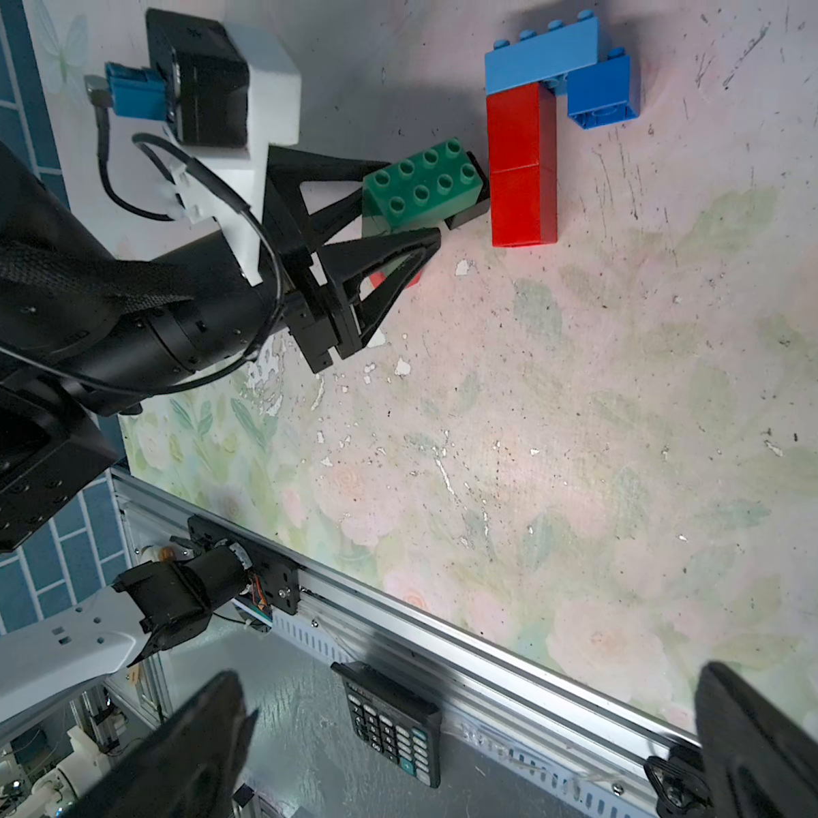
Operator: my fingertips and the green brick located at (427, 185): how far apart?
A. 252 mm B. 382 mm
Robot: A. 252 mm
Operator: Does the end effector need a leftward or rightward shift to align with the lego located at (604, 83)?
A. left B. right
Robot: B. right
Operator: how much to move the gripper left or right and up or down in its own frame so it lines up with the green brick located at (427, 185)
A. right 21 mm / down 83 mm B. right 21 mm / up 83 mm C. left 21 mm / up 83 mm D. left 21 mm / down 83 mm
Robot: C. left 21 mm / up 83 mm
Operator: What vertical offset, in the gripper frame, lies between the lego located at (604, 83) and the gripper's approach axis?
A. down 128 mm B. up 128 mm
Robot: B. up 128 mm
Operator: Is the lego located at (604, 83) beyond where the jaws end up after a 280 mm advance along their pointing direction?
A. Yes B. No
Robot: B. No
